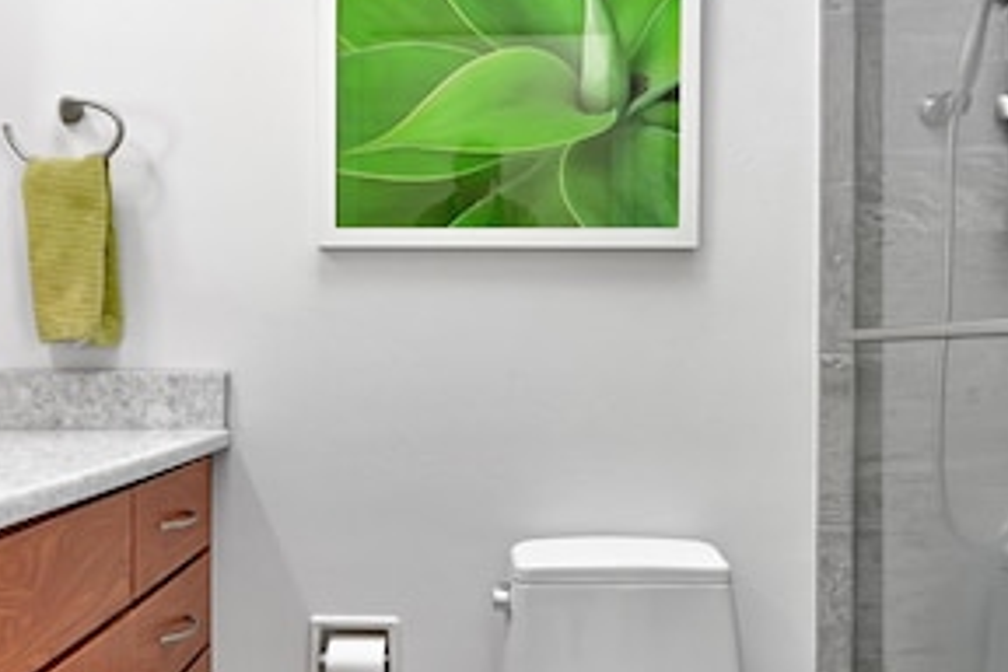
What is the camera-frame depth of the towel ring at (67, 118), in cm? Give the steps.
Opposite edges: (0, 129), (127, 127)
Real span across the line of sight ≈ 22.8 cm
Apparent span = sqrt((127 - 0)^2 + (129 - 127)^2) = 127 px
Focal length ≈ 1050 px
Distance = focal length * real span / apparent span = 1050 * 22.8 / 127 = 188.5 cm
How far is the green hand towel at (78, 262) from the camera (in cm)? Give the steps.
Opposite edges: (63, 157), (81, 347)
Real span across the line of sight ≈ 33.0 cm
Apparent span = sqrt((81 - 63)^2 + (347 - 157)^2) = 191 px
Distance = focal length * real span / apparent span = 1050 * 33.0 / 191 = 181.4 cm
